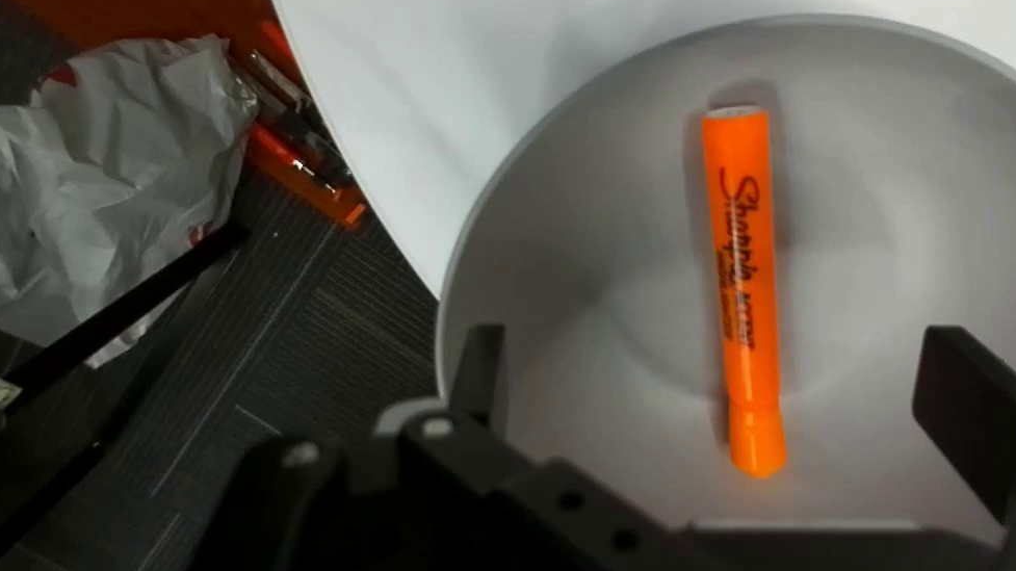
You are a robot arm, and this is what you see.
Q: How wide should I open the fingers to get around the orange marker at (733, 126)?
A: 0.017 metres.
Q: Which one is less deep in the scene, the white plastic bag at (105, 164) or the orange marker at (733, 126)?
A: The orange marker.
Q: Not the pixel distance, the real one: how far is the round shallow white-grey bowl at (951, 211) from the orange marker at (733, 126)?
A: 0.074 metres.
